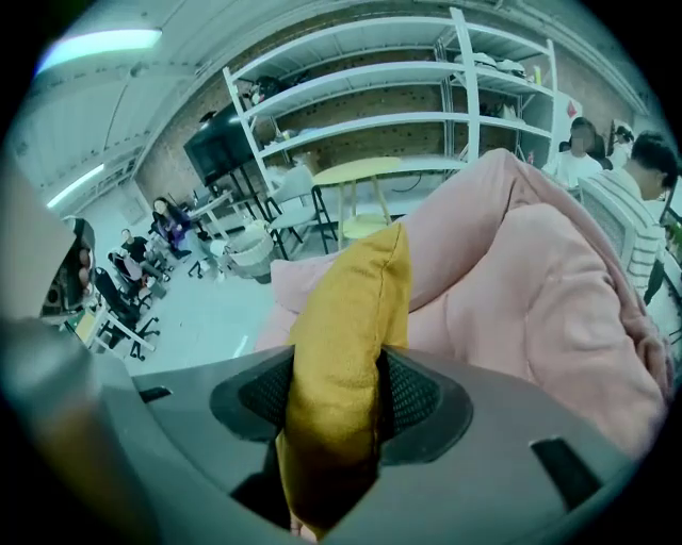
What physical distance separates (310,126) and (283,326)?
213.8 centimetres

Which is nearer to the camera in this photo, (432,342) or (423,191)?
(432,342)

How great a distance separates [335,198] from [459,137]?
5.626 feet

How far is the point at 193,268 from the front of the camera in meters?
2.047

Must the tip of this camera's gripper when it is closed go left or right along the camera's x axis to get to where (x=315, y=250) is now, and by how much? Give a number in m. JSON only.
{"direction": "left", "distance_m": 0.253}

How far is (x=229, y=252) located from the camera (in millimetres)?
1227

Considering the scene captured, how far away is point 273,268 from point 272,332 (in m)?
0.236

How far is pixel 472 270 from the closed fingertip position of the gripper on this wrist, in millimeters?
217

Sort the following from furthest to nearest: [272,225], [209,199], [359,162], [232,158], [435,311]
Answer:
[209,199] > [232,158] > [272,225] > [359,162] > [435,311]

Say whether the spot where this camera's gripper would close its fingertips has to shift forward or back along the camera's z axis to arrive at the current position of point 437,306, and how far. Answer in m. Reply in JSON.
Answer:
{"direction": "forward", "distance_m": 0.150}

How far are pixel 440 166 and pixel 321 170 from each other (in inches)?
51.41

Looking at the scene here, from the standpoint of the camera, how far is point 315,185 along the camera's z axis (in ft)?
3.786

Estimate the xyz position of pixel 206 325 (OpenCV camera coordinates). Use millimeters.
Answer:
(-1368, 572, 1308)

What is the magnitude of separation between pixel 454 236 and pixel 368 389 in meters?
0.239

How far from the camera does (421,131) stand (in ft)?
4.496

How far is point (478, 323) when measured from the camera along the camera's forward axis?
149 millimetres

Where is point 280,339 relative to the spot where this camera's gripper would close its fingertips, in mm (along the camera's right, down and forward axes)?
(-202, 192, 411)

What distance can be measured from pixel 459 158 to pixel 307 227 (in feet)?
6.321

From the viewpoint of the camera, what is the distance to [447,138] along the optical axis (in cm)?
129.4

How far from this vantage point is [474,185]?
0.628ft

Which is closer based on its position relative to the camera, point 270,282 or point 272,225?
point 272,225

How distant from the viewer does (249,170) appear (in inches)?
76.94

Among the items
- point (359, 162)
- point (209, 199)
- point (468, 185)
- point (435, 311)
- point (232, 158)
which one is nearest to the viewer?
point (468, 185)

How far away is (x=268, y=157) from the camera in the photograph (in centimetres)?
178.2

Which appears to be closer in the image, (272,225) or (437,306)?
(437,306)

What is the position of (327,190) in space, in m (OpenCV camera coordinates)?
(-0.175, -1.081, 2.053)

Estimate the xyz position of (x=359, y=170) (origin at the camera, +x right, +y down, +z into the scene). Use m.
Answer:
(0.113, -0.583, 0.860)
